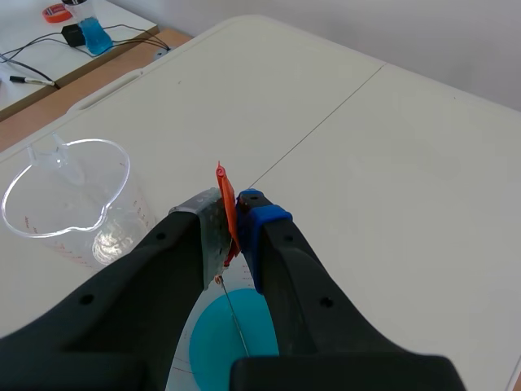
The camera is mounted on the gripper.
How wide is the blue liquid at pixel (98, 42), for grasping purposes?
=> approximately 0.056 m
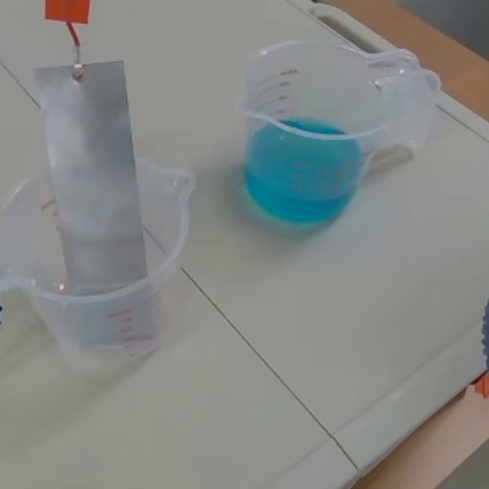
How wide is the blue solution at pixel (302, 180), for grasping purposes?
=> approximately 0.071 m
